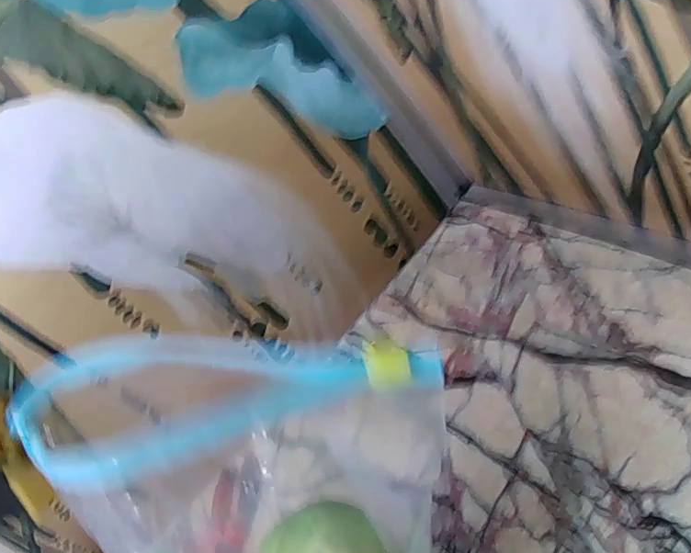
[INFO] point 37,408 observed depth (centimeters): 26.4
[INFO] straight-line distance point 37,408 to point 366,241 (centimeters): 56.8
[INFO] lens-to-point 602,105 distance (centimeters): 46.8
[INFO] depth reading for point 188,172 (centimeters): 66.4
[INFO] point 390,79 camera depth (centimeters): 71.3
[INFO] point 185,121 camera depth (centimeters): 64.7
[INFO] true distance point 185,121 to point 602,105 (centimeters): 42.9
